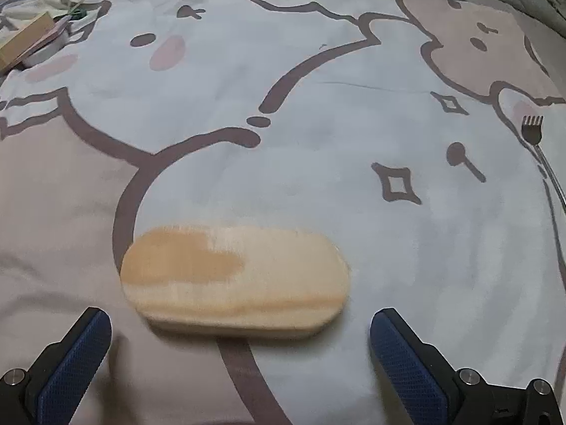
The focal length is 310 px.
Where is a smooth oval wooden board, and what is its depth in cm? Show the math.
Position in the image: (235, 281)
Edge pixels: (232, 335), (237, 226)
Span in pixels = sqrt((237 - 232)^2 + (335 - 226)^2) = 109 px
Physical span: about 4.1 cm
Distance = focal length * physical span / span in pixels = 310 * 4.1 / 109 = 11.7 cm
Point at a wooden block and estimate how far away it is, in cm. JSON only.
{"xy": [5, 56], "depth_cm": 22.0}
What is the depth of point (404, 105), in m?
0.180
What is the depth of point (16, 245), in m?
0.141
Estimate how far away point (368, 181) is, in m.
0.152
